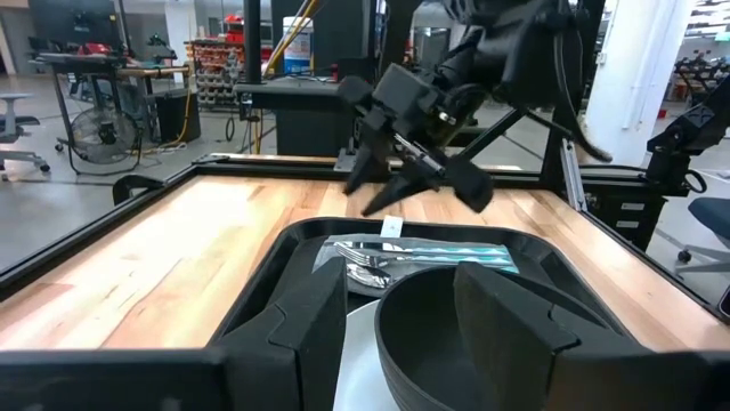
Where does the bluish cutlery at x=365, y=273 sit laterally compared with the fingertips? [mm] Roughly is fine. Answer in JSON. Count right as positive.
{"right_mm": -14}
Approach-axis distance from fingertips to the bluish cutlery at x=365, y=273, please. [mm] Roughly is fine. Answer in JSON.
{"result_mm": 275}
